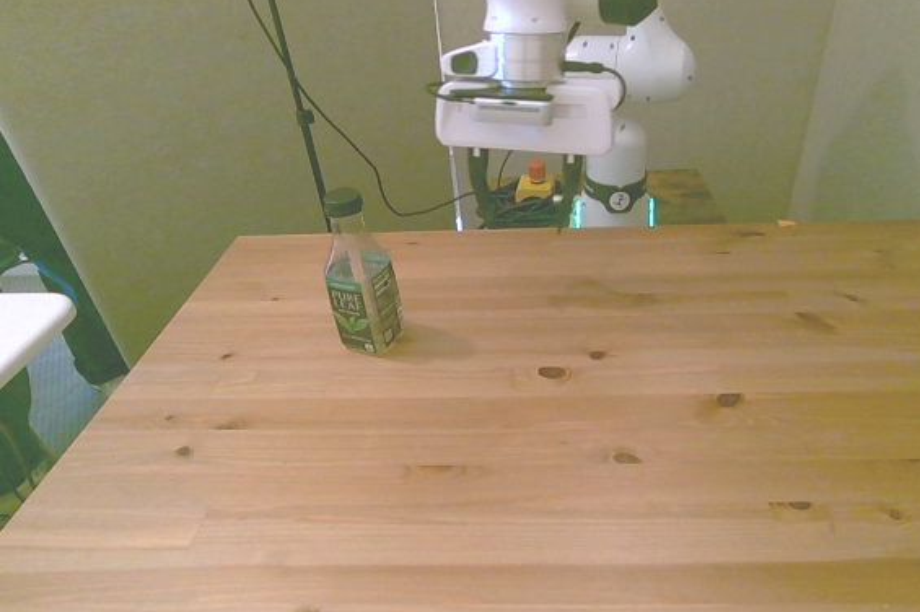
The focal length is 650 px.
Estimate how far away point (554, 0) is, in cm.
63.8
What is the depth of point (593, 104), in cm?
67.5
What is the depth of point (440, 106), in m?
0.712
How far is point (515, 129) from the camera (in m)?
0.706
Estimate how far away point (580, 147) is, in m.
0.698
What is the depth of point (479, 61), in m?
0.666
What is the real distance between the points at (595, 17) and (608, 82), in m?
0.086
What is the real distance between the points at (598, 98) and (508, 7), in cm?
12.7
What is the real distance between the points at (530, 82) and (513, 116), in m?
0.051
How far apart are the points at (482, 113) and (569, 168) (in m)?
0.113
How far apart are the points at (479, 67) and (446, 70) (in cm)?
3.8
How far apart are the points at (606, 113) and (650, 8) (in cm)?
12.8
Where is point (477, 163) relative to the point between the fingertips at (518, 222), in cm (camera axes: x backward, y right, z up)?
3.2, -4.7, 6.5
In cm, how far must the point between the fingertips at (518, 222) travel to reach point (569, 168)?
9.6
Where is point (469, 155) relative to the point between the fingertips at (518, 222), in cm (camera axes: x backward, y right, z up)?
3.4, -5.6, 7.4
